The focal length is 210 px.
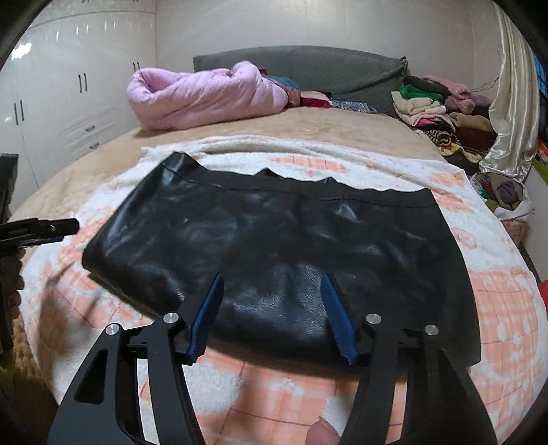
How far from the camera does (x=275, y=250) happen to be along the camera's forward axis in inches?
7.64

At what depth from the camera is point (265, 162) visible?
462 millimetres

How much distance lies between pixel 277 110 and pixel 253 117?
18.7 centimetres

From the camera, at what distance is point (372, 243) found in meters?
0.192

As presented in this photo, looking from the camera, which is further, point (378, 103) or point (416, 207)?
point (378, 103)

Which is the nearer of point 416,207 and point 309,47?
point 416,207

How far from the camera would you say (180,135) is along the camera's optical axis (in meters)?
0.808

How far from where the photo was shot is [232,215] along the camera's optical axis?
241 millimetres

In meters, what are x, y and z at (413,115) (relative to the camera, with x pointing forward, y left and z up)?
(1.085, -0.997, 0.782)

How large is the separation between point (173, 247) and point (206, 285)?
131mm

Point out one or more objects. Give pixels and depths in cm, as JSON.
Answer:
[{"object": "black leather garment", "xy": [274, 232], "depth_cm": 21.5}, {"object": "grey headboard", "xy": [308, 64], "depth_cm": 145.2}, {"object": "rolled pink quilt", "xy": [205, 95], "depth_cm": 81.5}]

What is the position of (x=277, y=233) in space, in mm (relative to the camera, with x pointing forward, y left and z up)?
(213, -5, -7)

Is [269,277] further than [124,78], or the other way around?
[124,78]

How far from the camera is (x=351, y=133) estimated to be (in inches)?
29.58

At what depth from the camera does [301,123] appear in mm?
874

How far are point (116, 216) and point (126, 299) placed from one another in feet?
0.404

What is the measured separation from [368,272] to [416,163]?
53.3cm

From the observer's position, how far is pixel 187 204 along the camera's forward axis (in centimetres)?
26.0
